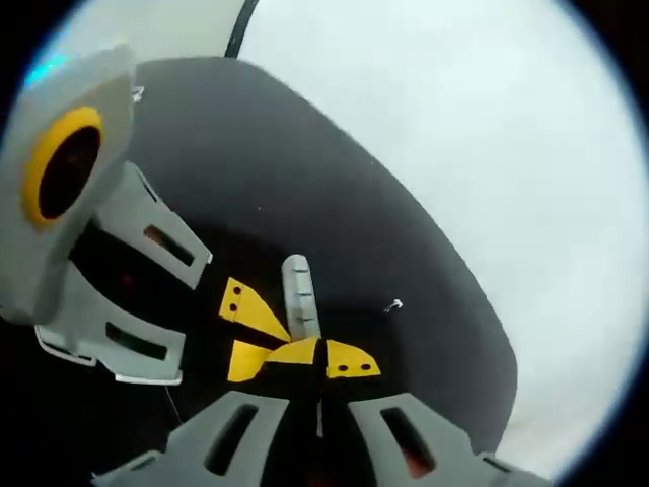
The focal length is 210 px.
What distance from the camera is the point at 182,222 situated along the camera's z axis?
8.7 centimetres

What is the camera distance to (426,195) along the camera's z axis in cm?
29.6

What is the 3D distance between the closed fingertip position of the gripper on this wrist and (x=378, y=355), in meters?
0.04

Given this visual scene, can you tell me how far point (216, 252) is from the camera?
0.14 metres

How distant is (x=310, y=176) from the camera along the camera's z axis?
8.98 inches

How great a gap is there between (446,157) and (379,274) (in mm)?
207

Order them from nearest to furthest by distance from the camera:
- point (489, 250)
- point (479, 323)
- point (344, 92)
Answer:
point (479, 323), point (489, 250), point (344, 92)

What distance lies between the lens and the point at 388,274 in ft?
0.63

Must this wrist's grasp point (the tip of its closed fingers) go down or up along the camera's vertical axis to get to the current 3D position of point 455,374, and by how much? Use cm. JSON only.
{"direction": "down", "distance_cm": 7.8}

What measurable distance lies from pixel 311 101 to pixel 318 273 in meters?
0.40

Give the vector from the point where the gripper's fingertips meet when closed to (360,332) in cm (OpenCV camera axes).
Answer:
(1.7, 1.0, 1.9)

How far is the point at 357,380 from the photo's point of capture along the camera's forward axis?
68 mm

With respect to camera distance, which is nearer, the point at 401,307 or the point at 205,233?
the point at 205,233

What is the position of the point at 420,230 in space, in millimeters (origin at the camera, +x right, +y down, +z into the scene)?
(129, -16, 262)

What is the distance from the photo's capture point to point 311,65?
35.4 centimetres

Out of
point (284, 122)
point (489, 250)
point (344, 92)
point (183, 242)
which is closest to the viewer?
point (183, 242)

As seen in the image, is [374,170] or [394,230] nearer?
[394,230]

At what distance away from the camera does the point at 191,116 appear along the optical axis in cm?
21.1

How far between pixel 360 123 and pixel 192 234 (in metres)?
0.35

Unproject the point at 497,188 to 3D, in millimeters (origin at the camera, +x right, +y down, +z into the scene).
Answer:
(235, -74, 210)

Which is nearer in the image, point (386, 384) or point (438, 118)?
point (386, 384)

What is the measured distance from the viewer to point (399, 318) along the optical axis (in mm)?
168

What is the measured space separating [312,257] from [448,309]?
0.16 m

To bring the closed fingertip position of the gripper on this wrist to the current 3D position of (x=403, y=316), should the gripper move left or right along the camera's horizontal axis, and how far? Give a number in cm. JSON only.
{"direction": "right", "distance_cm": 5.9}

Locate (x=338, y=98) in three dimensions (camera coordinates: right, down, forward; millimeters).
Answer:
(31, -279, 348)

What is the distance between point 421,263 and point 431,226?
0.292 feet

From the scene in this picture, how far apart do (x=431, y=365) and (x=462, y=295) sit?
4.69 inches
